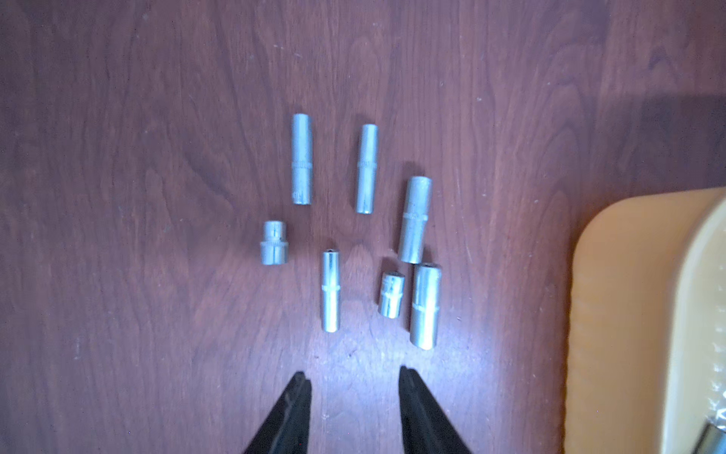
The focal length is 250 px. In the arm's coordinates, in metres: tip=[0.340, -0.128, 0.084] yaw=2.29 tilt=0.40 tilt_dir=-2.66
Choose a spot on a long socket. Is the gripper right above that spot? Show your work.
Long socket: pixel (331, 271)
Where the gripper would land: (348, 301)
Offset right in the image: about -0.011 m
Offset up in the image: about 0.021 m
Image right, in the arm's axes = (cos(yaw), sin(yaw)) = (cos(2.29), sin(2.29)) = (-0.659, 0.752)
Image up, in the arm's axes = (-sin(yaw), cos(yaw)) = (-0.752, -0.659)
Move = offset right * image right + offset up * image up = -0.011 * (-0.659, 0.752) + 0.021 * (-0.752, -0.659) = (-0.009, -0.022) m
Goal = tip + move = (0.340, -0.128) + (-0.009, -0.022) = (0.331, -0.150) m
Length of the move = sqrt((-0.009)^2 + (-0.022)^2) = 0.024 m
Lined up (within 0.02 m)? 0.024 >= 0.02, so no
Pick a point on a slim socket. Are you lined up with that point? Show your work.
Slim socket: pixel (369, 134)
Where the gripper would land: (348, 301)
Offset right in the image: about 0.011 m
Offset up in the image: about 0.096 m
Image right, in the arm's axes = (cos(yaw), sin(yaw)) = (cos(2.29), sin(2.29)) = (-0.659, 0.752)
Image up, in the arm's axes = (-sin(yaw), cos(yaw)) = (-0.752, -0.659)
Move = offset right * image right + offset up * image up = 0.011 * (-0.659, 0.752) + 0.096 * (-0.752, -0.659) = (-0.079, -0.055) m
Goal = tip + move = (0.340, -0.128) + (-0.079, -0.055) = (0.261, -0.183) m
Length of the move = sqrt((-0.079)^2 + (-0.055)^2) = 0.096 m
Lined up (within 0.02 m)? 0.096 >= 0.02, so no
